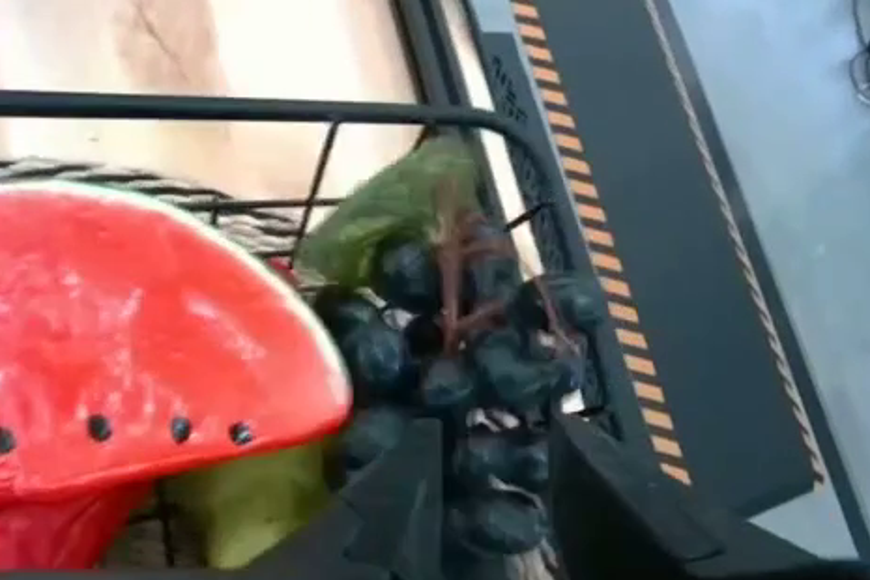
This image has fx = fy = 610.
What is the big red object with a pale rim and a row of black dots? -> A watermelon slice
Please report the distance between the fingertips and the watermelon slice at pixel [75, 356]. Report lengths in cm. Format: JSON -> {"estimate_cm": 8.0}
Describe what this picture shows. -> A robot's dark gripper reaches toward a black wire basket holding a red watermelon slice, a bunch of dark grapes and something yellow-green.
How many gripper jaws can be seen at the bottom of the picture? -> Two jaws
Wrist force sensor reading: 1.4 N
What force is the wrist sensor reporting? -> The wrist sensor is reporting a force of 1.4 N.
